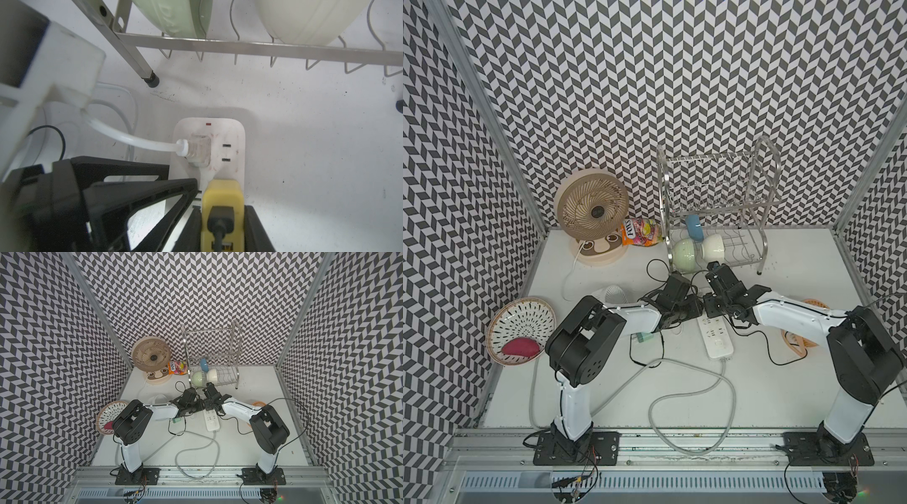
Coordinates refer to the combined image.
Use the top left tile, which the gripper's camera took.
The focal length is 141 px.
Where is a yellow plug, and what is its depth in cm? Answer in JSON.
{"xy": [222, 196], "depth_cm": 8.0}
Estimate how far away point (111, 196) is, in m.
0.077
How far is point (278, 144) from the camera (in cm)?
17.0
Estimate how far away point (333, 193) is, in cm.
15.8
